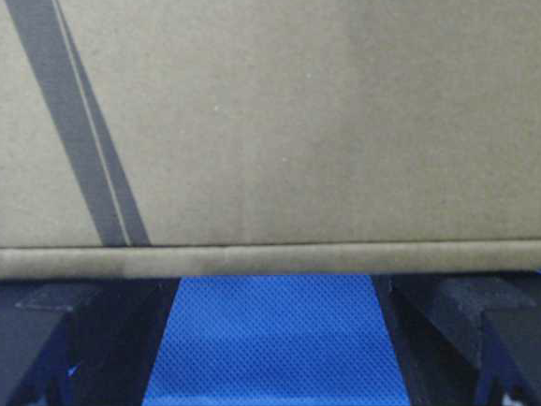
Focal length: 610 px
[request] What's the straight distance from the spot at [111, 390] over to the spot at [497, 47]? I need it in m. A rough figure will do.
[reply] Somewhere around 0.09m.
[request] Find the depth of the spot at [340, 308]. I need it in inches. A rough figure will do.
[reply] I'd estimate 7in.
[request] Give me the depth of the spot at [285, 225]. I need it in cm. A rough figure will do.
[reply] That's 10cm.
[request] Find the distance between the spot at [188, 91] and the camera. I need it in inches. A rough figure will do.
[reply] Looks like 3in.
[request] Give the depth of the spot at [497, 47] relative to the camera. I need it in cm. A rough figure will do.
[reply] It's about 8cm away.
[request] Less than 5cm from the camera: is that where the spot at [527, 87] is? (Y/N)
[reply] N
